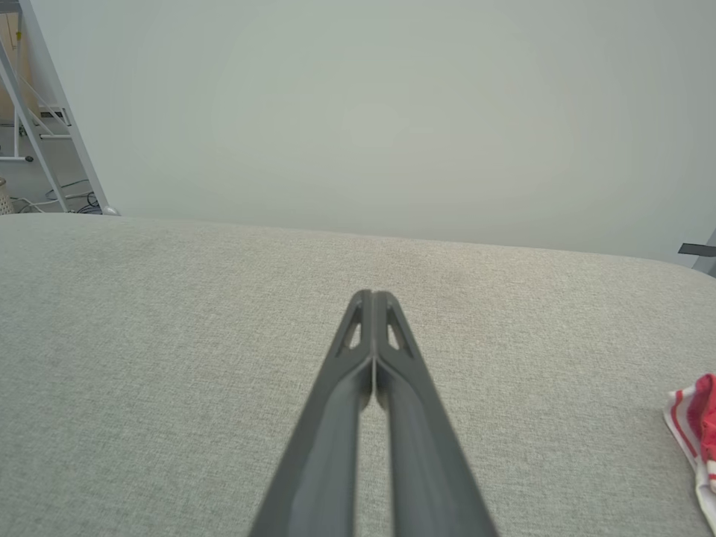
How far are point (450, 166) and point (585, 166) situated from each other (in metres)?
0.204

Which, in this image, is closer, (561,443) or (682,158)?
(561,443)

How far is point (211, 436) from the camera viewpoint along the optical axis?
0.230 metres

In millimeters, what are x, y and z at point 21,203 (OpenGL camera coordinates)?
(-1380, 267, -1451)

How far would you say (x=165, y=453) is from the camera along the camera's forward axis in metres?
0.222

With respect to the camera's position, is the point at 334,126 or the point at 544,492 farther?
the point at 334,126

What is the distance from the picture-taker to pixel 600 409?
246 millimetres

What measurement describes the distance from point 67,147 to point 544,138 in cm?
252.8

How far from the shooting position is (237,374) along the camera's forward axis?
0.268 meters

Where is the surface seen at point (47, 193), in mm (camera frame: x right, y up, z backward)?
(-1353, 326, -1551)

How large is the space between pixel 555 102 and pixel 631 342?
37.4 centimetres

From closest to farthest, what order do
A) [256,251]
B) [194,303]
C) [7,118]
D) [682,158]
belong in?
[194,303] < [256,251] < [682,158] < [7,118]

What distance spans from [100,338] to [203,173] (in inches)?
19.26

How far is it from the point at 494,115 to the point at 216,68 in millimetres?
450

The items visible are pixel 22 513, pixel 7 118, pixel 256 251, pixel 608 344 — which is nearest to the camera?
pixel 22 513

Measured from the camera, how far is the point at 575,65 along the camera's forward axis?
1.594ft

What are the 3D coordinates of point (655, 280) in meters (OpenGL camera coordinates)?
(0.323, -0.013, -0.388)

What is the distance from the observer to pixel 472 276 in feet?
1.246

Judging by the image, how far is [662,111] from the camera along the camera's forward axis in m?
0.493

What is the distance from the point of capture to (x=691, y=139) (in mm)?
503

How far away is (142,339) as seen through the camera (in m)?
0.297

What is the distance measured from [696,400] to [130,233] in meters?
0.573

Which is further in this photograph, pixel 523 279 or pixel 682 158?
pixel 682 158
